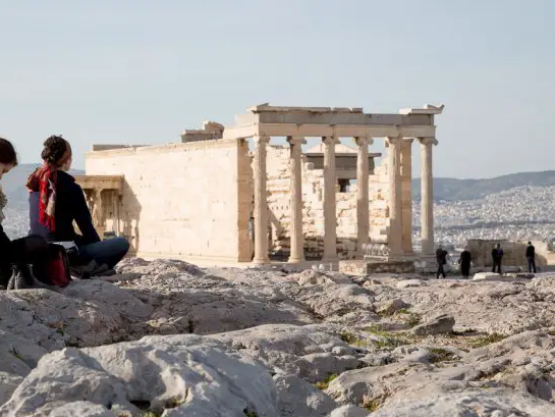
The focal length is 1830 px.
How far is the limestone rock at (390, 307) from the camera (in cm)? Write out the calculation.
Edge pixels: (375, 311), (409, 303)
Physical size: about 34.1 cm
Apparent size = sqrt((409 - 375)^2 + (311 - 303)^2) = 35 px
Distance from the camera = focal length * physical size / apparent size = 1830 * 34.1 / 35 = 1782.9 cm
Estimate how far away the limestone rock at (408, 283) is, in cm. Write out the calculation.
Edge pixels: (395, 285), (424, 282)
Physical size: about 36.8 cm
Apparent size = sqrt((424 - 395)^2 + (285 - 282)^2) = 29 px
Distance from the camera = focal length * physical size / apparent size = 1830 * 36.8 / 29 = 2322.2 cm
